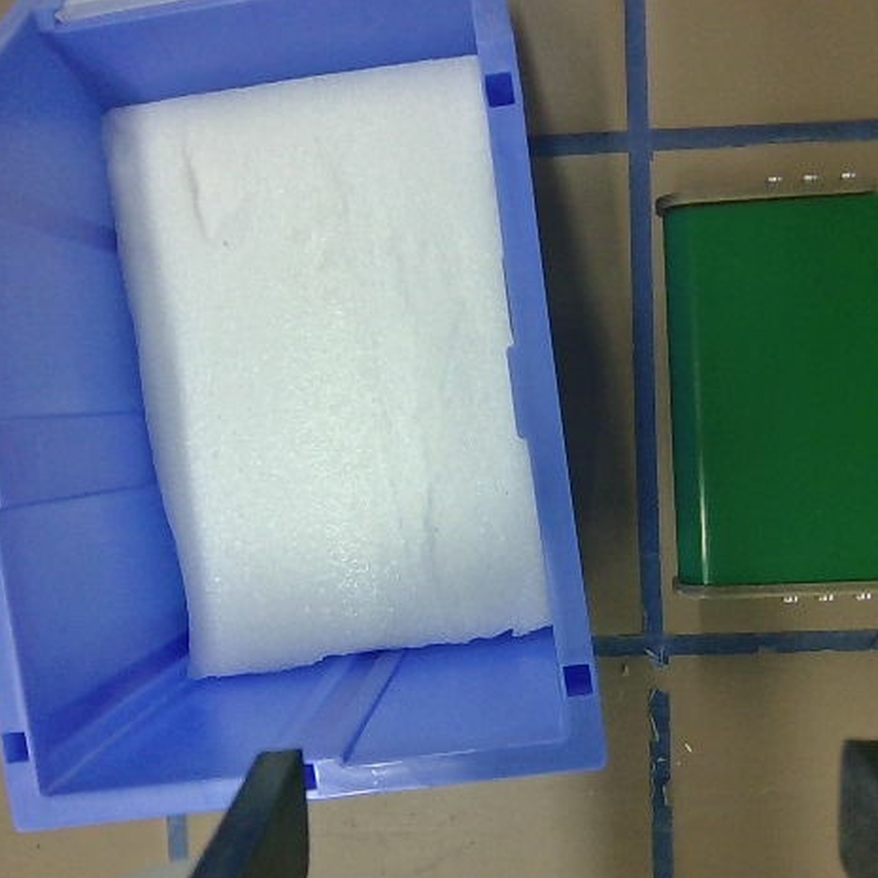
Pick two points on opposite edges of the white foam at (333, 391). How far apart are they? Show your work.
Real size ≈ 25.1 cm
Endpoints: (289, 81), (370, 647)
Apparent size = √((370 − 289)² + (647 − 81)²) = 572 px
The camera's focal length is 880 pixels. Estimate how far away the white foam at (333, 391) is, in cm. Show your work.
Distance = focal length × real size ÷ apparent size = 880 × 25.1 ÷ 572 = 38.6 cm
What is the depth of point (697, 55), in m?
0.397
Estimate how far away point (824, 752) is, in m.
0.415
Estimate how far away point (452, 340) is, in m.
0.379
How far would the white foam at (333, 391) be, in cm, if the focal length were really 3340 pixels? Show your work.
Distance = focal length × real size ÷ apparent size = 3340 × 25.1 ÷ 572 = 146.6 cm
